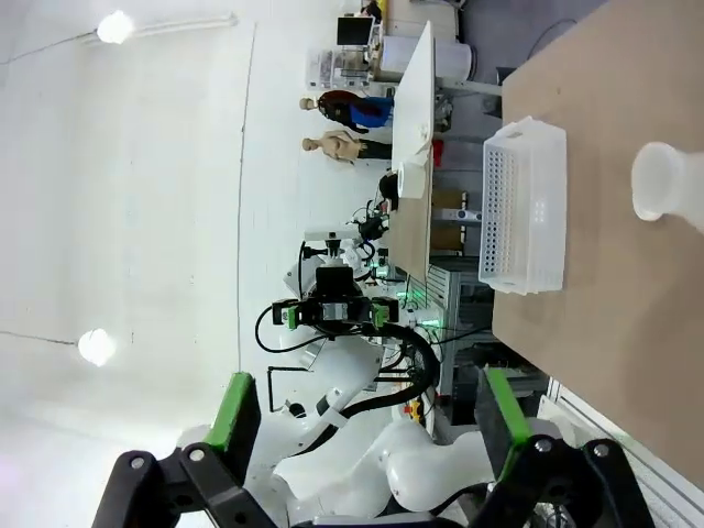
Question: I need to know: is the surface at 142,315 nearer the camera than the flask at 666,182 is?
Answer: no

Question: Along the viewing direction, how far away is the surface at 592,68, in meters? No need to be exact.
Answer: about 0.47 meters

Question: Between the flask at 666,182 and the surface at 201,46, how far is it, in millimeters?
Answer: about 5464 millimeters

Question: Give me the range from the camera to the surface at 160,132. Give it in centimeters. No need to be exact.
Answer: about 444 centimeters

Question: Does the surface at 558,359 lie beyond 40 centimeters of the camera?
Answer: yes

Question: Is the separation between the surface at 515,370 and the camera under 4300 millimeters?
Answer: yes

